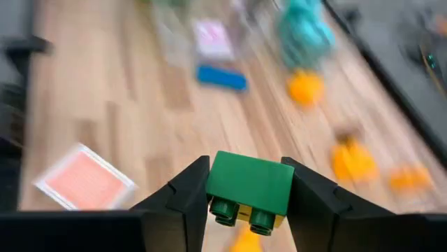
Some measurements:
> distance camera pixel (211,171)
0.093 m
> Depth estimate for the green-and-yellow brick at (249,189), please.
0.088 m
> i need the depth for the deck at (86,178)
0.278 m
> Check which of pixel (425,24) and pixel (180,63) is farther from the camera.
pixel (425,24)
